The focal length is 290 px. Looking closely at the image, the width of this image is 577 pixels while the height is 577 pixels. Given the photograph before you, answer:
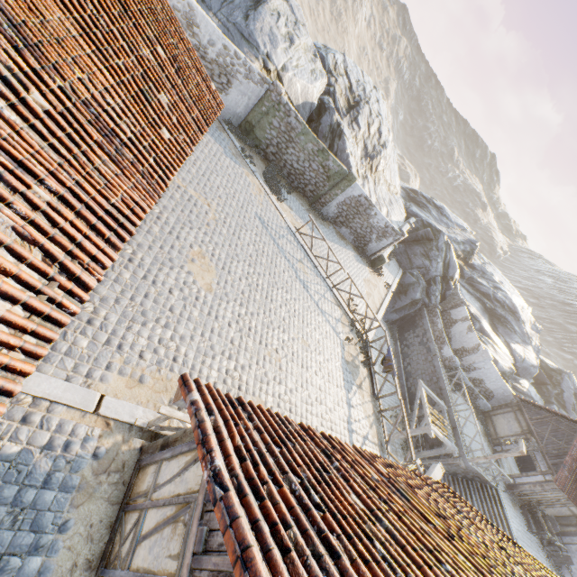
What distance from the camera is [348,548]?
2.36 m

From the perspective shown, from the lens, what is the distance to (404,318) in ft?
92.2

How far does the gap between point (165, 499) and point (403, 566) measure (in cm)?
326

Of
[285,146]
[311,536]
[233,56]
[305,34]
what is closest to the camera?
[311,536]

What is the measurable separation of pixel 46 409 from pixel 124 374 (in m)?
1.37

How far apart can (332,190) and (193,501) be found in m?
17.5

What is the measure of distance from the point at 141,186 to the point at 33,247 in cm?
207

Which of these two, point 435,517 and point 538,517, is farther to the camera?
point 538,517

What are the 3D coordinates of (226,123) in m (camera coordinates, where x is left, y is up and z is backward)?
(3.27, 8.71, -15.27)

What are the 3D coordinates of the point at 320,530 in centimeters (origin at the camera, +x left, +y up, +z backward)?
(-26, -200, -238)

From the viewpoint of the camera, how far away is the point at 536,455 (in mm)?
19844

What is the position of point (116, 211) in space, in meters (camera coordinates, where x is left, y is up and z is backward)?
(2.42, 1.08, -4.06)

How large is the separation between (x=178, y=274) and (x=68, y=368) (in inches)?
143

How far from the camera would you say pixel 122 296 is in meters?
6.87

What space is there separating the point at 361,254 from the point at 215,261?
45.5 feet

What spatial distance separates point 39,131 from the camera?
10.9 ft

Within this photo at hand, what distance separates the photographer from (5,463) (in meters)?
4.34

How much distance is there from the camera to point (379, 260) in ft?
70.6

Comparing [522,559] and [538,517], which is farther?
[538,517]

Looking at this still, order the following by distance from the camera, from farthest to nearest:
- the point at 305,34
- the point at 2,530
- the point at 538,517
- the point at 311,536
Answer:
the point at 538,517
the point at 305,34
the point at 2,530
the point at 311,536

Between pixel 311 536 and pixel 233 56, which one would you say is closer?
pixel 311 536

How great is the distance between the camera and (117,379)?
5.96 m

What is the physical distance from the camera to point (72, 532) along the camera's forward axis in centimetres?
449
